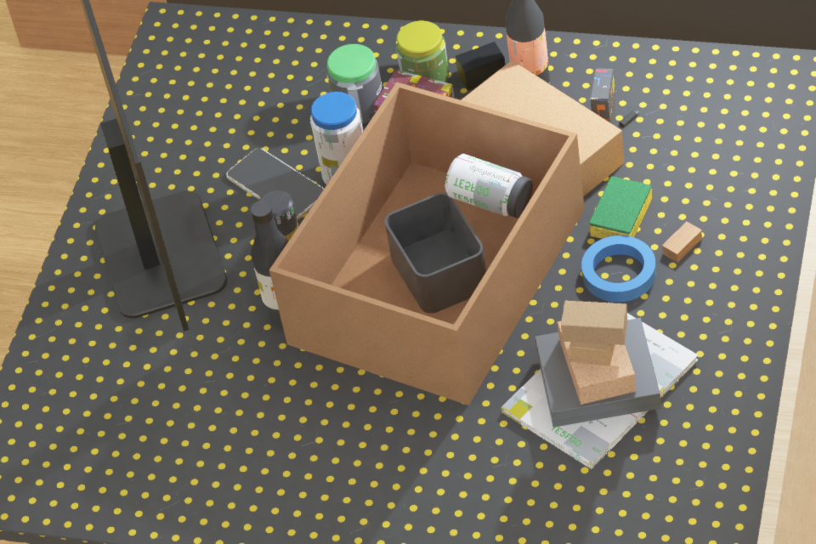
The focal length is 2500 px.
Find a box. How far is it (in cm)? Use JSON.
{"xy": [603, 94], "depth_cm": 382.6}
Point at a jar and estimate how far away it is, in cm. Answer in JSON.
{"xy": [488, 186], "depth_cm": 366.5}
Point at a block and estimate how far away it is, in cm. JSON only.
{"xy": [478, 65], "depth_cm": 395.9}
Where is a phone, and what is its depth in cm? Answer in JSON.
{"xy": [273, 177], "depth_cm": 390.2}
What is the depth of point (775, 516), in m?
3.220
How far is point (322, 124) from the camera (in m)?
3.767
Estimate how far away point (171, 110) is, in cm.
403.6
